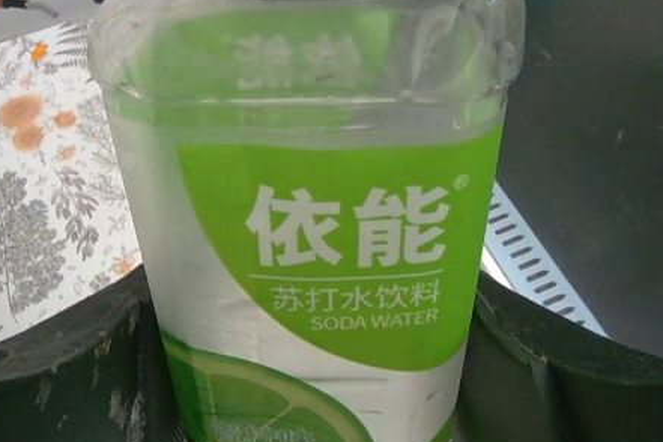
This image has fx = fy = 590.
Question: The green label at (x=354, y=245) remains still. In the picture, must the bottle at (x=307, y=42) travel down or up to get to it?
(A) down
(B) up
Answer: (A)

Question: Does the green label at (x=354, y=245) measure over 71 millimetres across?
(A) No
(B) Yes
Answer: (A)

